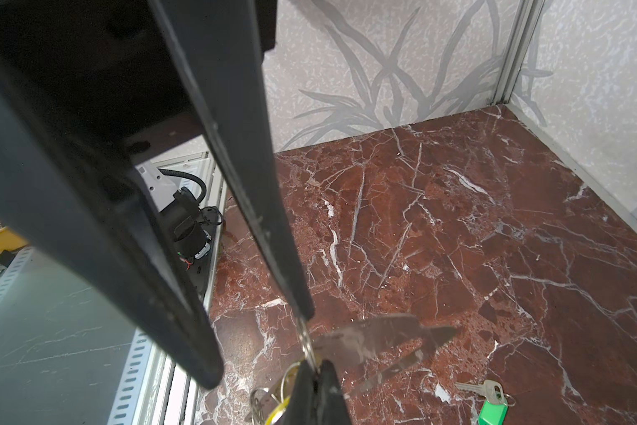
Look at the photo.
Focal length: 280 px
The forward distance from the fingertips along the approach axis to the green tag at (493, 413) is 13.4 cm.
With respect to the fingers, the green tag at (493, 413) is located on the right.
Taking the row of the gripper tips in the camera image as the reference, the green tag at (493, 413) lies below it.
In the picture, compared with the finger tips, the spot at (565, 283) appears higher.
